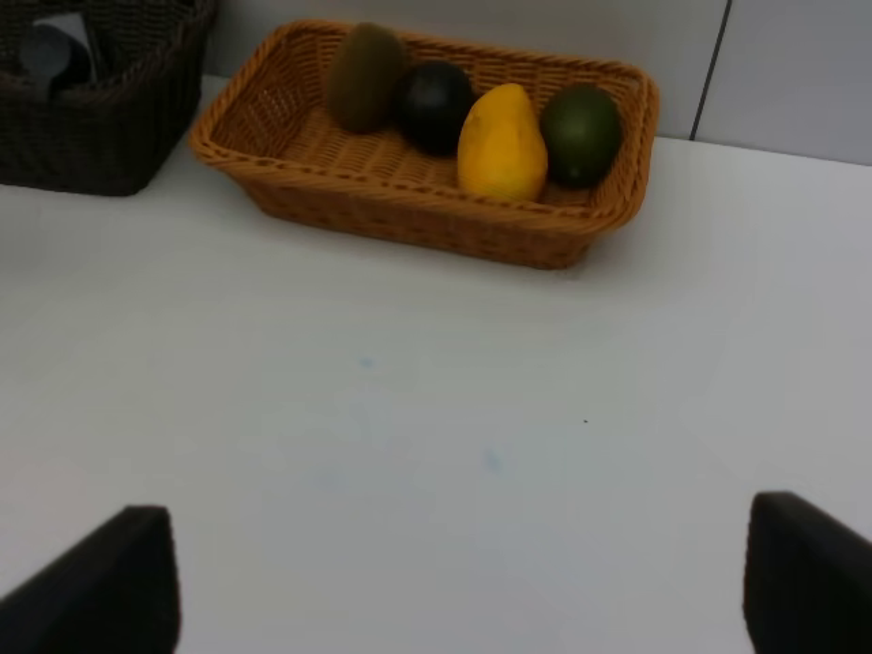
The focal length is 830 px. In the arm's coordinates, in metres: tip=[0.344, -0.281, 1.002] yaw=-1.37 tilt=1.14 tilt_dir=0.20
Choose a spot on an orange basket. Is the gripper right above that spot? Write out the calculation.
Orange basket: pixel (410, 220)
Spot straight below the gripper: below the image
Gap right in the image ≈ -0.006 m
Gap up in the image ≈ 0.369 m
Image right, in the arm's axes = (cos(yaw), sin(yaw)) = (cos(-1.37), sin(-1.37)) = (0.199, -0.980)
Image up, in the arm's axes = (-sin(yaw), cos(yaw)) = (0.980, 0.199)
Move = gap right × image right + gap up × image up = -0.006 × (0.199, -0.980) + 0.369 × (0.980, 0.199) = (0.360, 0.079) m
New position = tip + move = (0.344, -0.281) + (0.360, 0.079) = (0.704, -0.202) m
Distance to move = √(0.360² + 0.079²) = 0.369 m
Lined up (within 0.02 m)? 0.369 ≥ 0.02, so no
